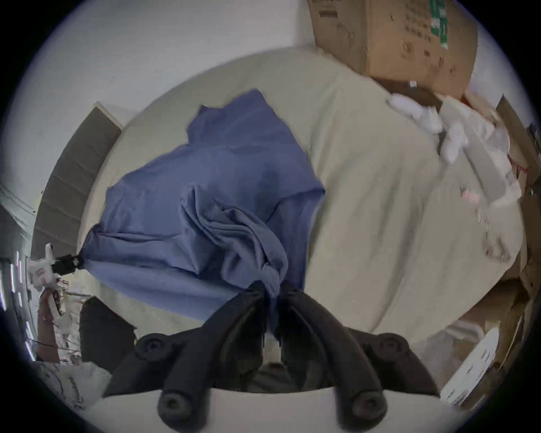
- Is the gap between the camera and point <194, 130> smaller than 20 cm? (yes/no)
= No.
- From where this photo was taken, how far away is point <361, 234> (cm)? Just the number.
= 17.4
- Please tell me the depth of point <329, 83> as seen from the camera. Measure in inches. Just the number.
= 11.8
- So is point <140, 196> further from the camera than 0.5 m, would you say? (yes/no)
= No.
